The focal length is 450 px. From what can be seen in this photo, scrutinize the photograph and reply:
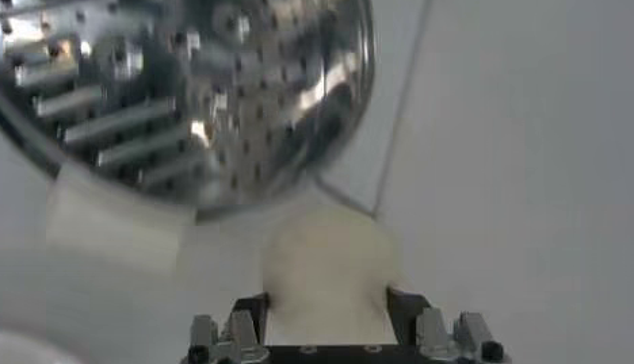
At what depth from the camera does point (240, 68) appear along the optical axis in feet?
1.280

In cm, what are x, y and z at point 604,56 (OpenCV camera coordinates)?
(60.9, -26.6, 95.9)

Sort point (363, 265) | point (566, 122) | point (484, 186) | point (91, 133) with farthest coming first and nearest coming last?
point (566, 122) → point (484, 186) → point (91, 133) → point (363, 265)

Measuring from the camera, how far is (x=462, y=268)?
692mm

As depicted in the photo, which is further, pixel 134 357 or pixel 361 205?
pixel 361 205

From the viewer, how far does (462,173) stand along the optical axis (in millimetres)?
720

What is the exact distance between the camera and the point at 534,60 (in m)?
0.833

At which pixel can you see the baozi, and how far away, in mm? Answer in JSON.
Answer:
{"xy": [329, 271], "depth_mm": 233}

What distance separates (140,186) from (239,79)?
126 millimetres

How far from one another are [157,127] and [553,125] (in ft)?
2.449

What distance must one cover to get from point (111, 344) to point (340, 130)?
1.012 feet

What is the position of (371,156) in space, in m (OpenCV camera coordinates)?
(0.078, -0.036, 0.645)

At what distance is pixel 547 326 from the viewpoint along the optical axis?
75.0 cm

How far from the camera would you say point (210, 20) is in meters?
0.378

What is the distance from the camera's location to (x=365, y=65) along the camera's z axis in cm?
39.1

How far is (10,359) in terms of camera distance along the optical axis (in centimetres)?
37.7

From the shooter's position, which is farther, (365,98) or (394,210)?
(394,210)

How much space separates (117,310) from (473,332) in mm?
384
